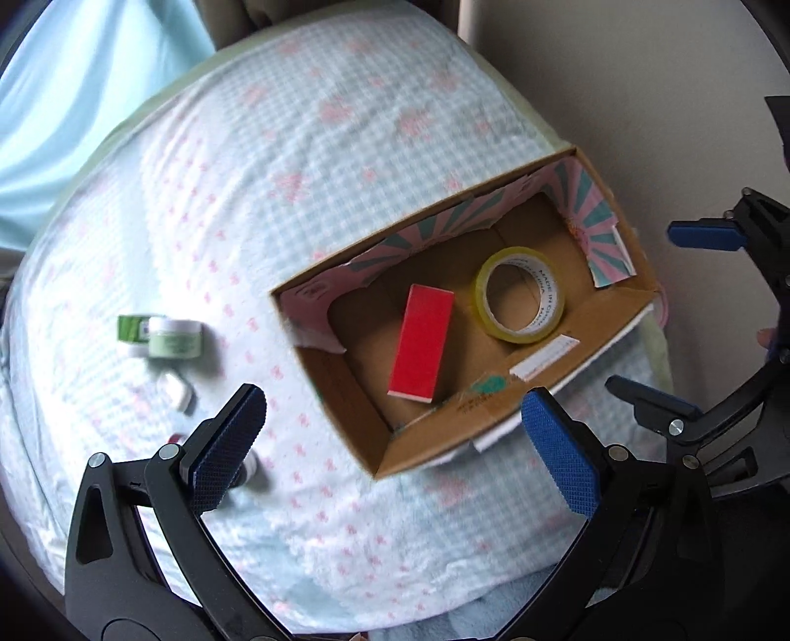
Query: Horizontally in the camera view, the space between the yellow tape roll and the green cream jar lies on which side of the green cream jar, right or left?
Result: right
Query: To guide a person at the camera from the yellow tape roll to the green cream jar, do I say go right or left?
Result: left
